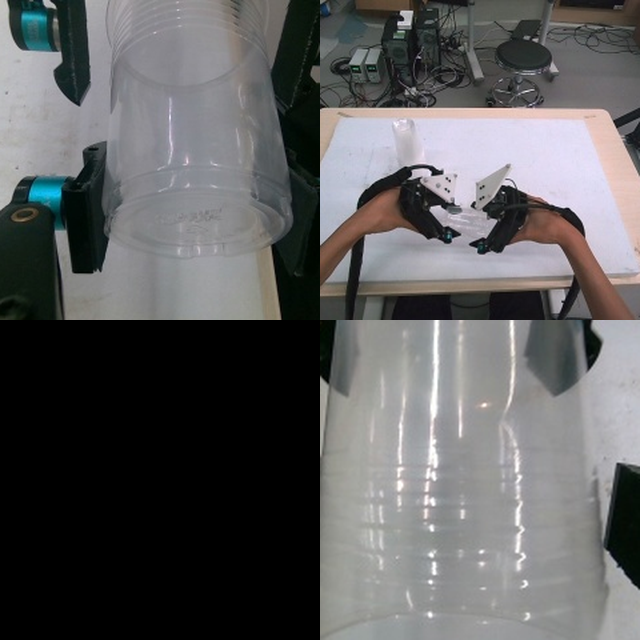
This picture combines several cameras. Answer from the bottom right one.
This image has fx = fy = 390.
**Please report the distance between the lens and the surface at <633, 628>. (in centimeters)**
It's about 21.5 cm away.

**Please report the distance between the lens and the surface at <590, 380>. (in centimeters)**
It's about 25.9 cm away.

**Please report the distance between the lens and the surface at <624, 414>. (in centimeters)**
It's about 25.4 cm away.

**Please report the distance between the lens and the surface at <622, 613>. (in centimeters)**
It's about 21.6 cm away.

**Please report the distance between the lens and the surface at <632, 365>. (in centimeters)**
It's about 26.7 cm away.

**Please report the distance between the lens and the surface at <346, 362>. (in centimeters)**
It's about 8.1 cm away.

